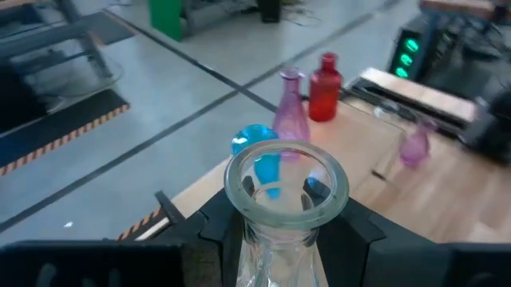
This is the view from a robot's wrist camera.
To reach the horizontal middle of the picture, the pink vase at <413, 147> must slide left.
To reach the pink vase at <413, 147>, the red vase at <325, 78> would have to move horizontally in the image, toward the right.
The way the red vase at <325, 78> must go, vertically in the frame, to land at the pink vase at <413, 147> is down.
